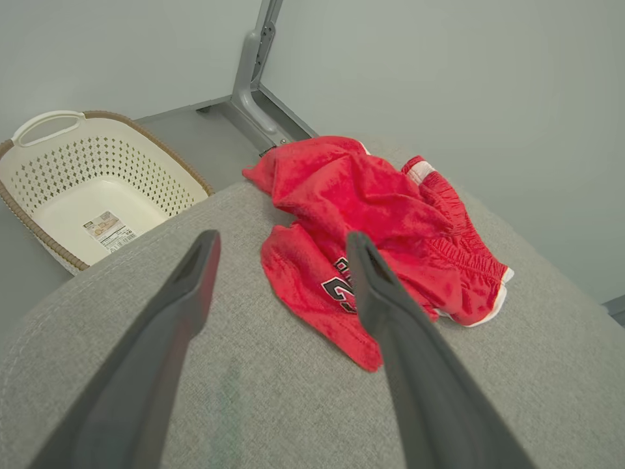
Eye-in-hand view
Q: Depth to the surface at <23, 250>, please. Report lengths in millimetres. A rough figure will do. Number only.
A: 478
Q: Say whether the surface at <463, 255> sits closer to the lens than the surface at <494, 426> does.
A: no
Q: Compared with the surface at <42, 91>, is the surface at <565, 350> farther from the camera?
A: no
Q: distance from camera to the surface at <17, 160> (millimetres)? A rough figure will do. Number only.
A: 428
Q: what depth is the surface at <168, 229> at
Report lengths in millimetres. A rough figure will do. Number only.
A: 249
